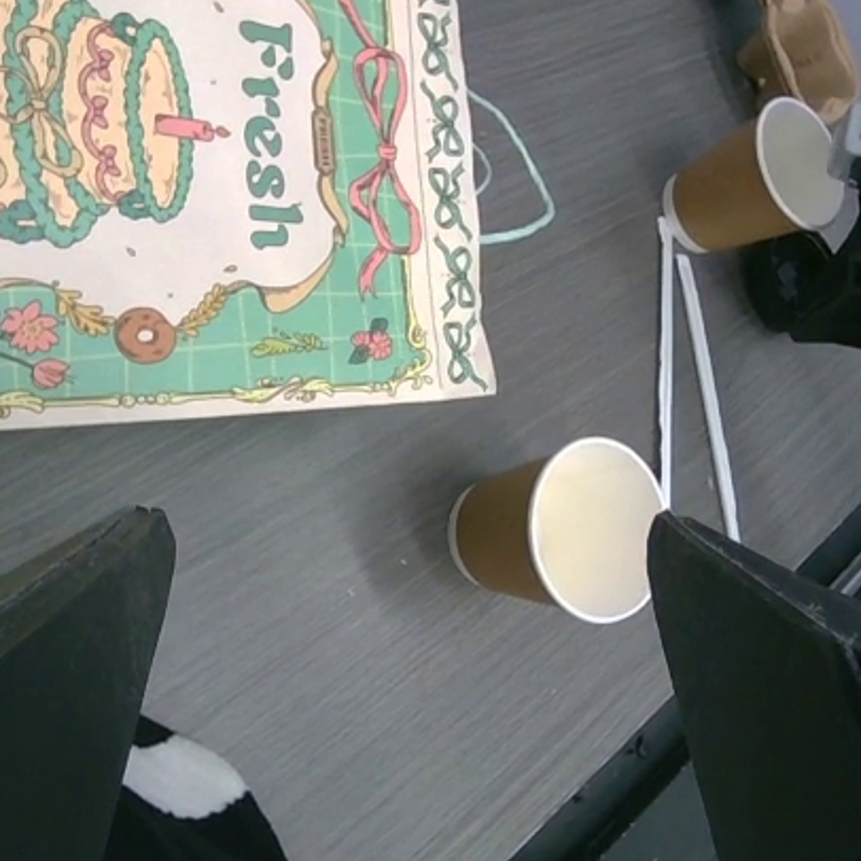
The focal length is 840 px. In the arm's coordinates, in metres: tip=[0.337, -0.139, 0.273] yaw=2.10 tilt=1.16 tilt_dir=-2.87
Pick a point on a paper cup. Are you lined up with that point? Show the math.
Paper cup: at (554, 531)
Going straight down, the gripper lands at: (118, 571)
Gap right in the image: about 0.178 m
Gap up in the image: about 0.020 m
Image right, in the arm's axes = (cos(yaw), sin(yaw)) = (cos(2.10), sin(2.10)) = (-0.505, 0.863)
Image up, in the arm's axes = (-sin(yaw), cos(yaw)) = (-0.863, -0.505)
Move = gap right * image right + gap up * image up = 0.178 * (-0.505, 0.863) + 0.020 * (-0.863, -0.505) = (-0.107, 0.144) m
Goal = tip + move = (0.337, -0.139) + (-0.107, 0.144) = (0.230, 0.005) m
Length of the move = sqrt((-0.107)^2 + 0.144^2) = 0.179 m
Lined up (within 0.02 m)? 0.179 >= 0.02, so no
